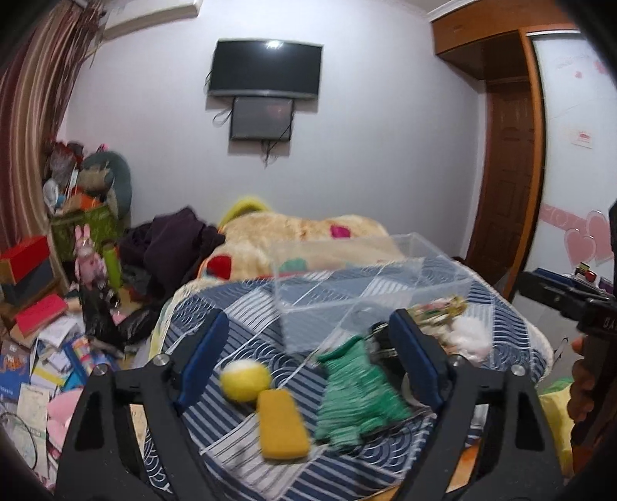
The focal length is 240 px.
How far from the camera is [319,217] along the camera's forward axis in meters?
1.741

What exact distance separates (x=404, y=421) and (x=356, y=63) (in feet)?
6.434

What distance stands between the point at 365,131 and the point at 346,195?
51.7cm

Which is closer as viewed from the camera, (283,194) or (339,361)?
(339,361)

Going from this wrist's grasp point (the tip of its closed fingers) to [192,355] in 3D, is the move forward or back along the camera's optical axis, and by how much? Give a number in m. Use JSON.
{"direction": "back", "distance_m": 0.059}

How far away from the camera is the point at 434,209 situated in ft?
6.362

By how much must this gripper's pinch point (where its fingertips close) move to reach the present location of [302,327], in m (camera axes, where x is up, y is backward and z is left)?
(-0.047, -0.109, 0.007)

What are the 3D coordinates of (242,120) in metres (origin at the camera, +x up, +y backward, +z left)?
(0.813, -1.298, 0.425)

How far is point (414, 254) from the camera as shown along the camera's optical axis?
400mm

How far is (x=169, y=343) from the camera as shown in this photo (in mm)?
259

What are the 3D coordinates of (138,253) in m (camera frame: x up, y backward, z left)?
(-0.012, -0.666, 0.592)

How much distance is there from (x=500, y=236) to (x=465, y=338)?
2190mm

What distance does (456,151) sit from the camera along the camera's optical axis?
1772 mm

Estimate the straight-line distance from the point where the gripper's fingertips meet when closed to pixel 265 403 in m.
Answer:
0.106

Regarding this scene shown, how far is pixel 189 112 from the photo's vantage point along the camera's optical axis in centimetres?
124.6

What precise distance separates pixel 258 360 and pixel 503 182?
239.1cm

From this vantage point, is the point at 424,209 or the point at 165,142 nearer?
the point at 165,142

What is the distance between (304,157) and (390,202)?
783mm

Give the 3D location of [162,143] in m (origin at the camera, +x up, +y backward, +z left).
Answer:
(0.726, -1.273, 1.001)

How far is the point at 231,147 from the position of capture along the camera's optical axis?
55.58 inches

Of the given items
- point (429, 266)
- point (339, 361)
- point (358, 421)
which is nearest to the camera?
point (358, 421)

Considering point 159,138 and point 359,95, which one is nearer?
point 159,138

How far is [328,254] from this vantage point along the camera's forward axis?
387mm

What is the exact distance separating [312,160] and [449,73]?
1.661 m

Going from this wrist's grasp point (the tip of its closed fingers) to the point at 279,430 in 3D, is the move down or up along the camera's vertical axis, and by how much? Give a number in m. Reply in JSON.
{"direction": "down", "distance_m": 0.101}

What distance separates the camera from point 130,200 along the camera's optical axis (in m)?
1.270

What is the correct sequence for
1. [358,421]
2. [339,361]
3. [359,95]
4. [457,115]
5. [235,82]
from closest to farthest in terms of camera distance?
[358,421], [339,361], [235,82], [359,95], [457,115]
